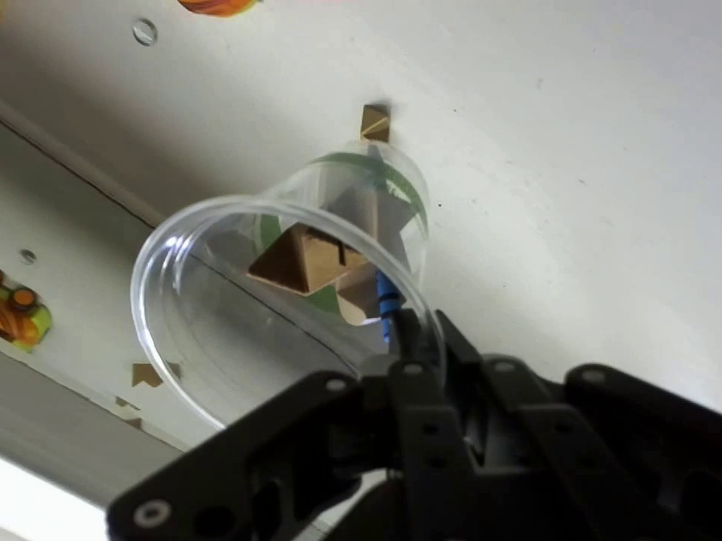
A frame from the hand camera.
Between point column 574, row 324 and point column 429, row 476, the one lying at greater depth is point column 574, row 324.
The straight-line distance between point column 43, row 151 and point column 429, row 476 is 54.0 centimetres.
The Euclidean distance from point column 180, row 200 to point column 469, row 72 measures 28.5 centimetres.
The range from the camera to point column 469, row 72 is 40.9 centimetres.
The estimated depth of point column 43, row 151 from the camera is 50.5 centimetres.
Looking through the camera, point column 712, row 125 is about 41.1 centimetres away.
